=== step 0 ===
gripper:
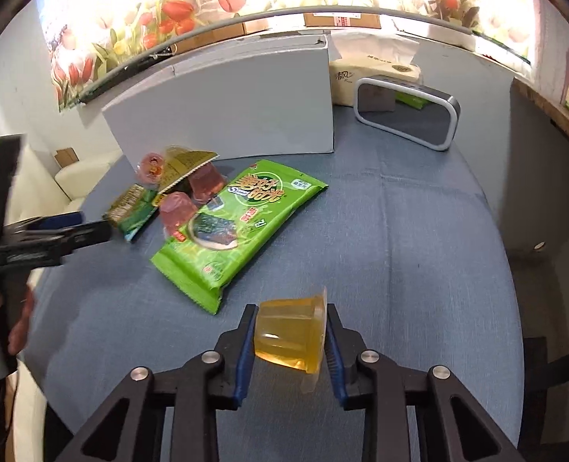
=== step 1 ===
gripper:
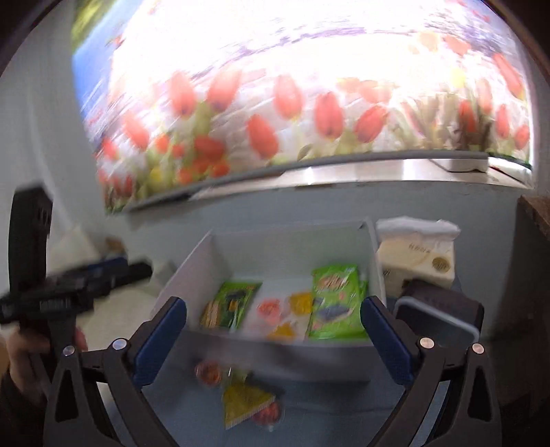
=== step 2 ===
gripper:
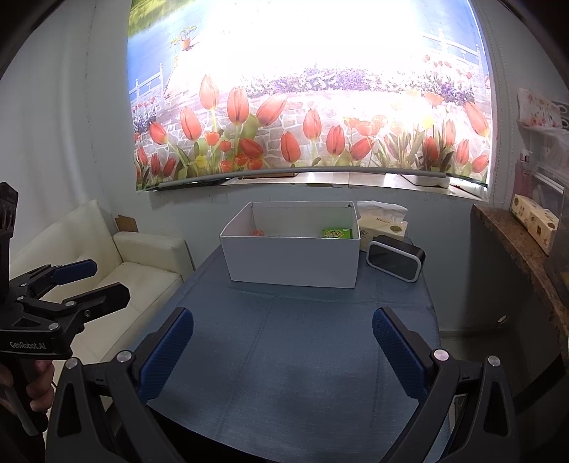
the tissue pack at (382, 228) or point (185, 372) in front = point (185, 372)
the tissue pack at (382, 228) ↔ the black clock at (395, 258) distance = 9 cm
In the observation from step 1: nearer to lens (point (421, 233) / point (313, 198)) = point (421, 233)
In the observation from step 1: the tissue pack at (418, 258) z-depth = 26 cm
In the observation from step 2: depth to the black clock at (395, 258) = 44 cm
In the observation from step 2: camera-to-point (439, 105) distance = 44 cm
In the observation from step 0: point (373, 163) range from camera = 23 cm
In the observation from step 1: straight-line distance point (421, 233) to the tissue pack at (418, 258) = 4 cm
